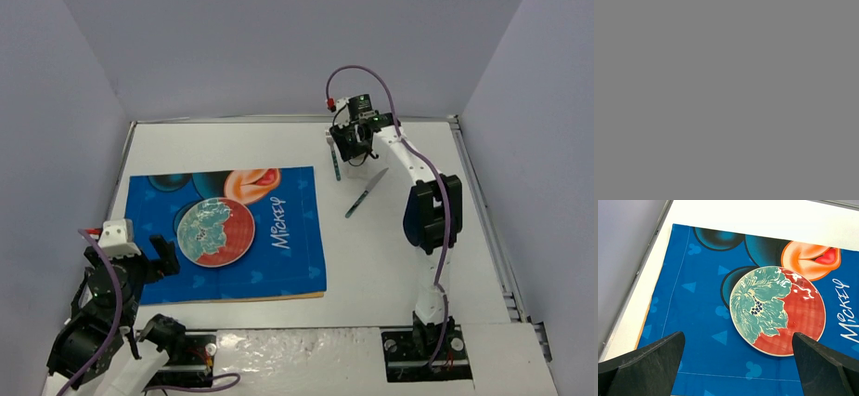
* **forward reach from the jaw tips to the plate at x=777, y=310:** 190 mm
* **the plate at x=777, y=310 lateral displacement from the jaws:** 78 mm right
